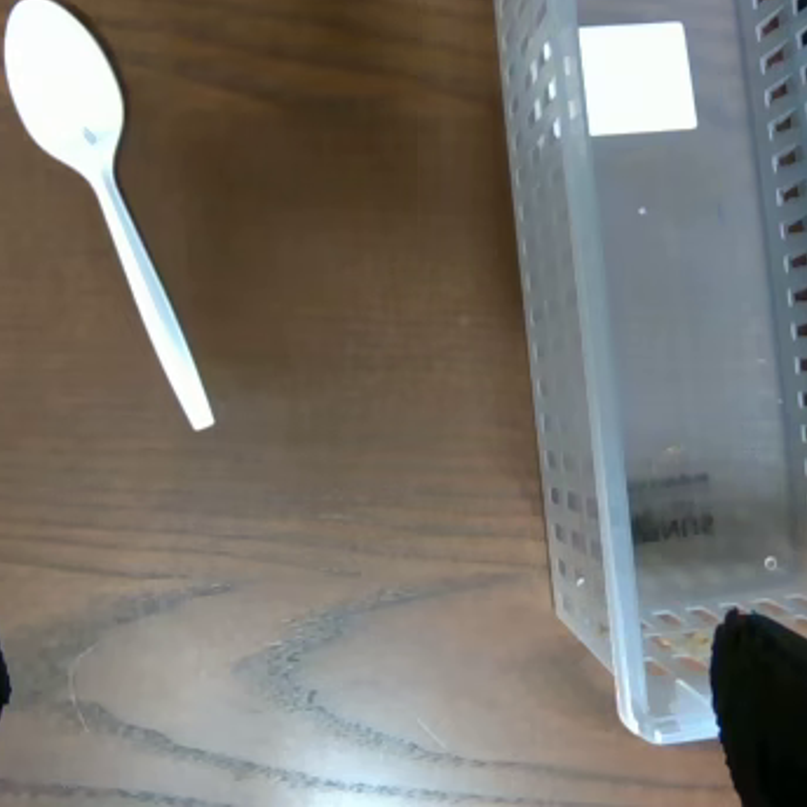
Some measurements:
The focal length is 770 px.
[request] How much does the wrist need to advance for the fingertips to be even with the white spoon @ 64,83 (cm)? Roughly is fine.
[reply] 24 centimeters from the fingertips.
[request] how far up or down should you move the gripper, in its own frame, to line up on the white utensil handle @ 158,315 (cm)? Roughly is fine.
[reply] Go 3 centimeters down.
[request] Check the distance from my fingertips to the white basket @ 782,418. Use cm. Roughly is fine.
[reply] My estimate: 28 centimeters.
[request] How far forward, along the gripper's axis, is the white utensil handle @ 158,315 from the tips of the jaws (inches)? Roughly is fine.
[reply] I'd say 8 inches.
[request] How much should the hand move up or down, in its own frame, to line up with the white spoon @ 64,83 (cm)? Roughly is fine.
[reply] Move 5 centimeters up.
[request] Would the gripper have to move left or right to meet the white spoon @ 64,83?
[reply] Should be left.
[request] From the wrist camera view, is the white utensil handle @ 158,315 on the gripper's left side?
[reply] yep
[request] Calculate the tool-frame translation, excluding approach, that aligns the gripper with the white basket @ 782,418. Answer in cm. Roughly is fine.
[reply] Shift 18 centimeters right and 8 centimeters down.
